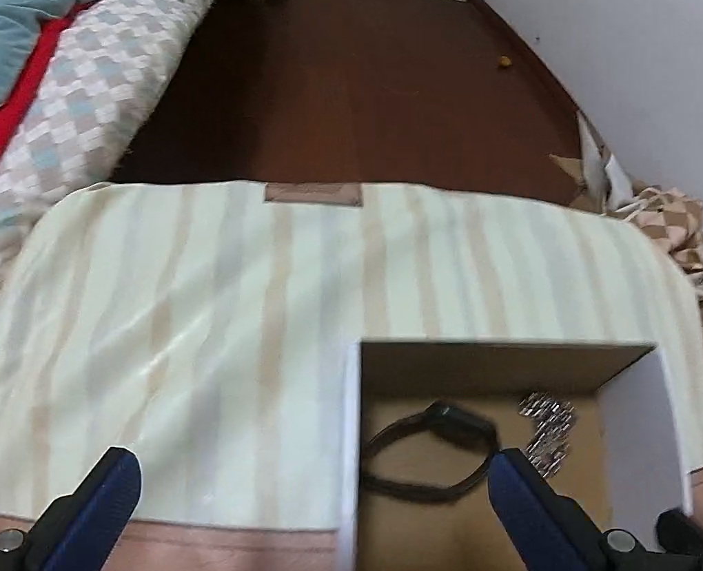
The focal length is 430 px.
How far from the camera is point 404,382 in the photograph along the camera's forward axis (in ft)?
0.72

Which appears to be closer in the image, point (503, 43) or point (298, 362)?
point (298, 362)

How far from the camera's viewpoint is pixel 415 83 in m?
1.25

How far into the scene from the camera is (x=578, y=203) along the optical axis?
73.1 cm

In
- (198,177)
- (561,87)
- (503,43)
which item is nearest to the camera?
(198,177)

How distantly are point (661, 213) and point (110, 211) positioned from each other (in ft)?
2.58

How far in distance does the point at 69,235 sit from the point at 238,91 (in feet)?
3.49

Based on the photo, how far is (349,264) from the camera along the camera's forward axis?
284 millimetres

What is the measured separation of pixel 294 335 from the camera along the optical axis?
0.25m

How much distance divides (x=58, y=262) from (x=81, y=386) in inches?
4.40

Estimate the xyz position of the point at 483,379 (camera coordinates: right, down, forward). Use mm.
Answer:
(73, 50, 220)

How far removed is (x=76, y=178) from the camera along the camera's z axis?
1.161ft

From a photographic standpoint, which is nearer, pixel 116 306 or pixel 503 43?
pixel 116 306

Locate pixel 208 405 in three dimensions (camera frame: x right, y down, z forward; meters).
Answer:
(-0.080, 0.067, 0.221)

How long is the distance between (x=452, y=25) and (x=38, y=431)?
1.98 metres

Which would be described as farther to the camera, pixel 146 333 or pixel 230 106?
pixel 230 106

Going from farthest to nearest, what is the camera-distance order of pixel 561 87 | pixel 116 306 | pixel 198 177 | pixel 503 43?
pixel 503 43 → pixel 561 87 → pixel 198 177 → pixel 116 306

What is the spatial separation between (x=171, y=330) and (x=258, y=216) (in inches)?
4.15

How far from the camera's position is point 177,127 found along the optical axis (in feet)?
3.50

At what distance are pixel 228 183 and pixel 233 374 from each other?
0.551ft

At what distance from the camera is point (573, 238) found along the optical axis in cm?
31.6

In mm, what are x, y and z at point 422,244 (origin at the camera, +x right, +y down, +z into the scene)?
(51, -30, 301)

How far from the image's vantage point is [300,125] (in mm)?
1088
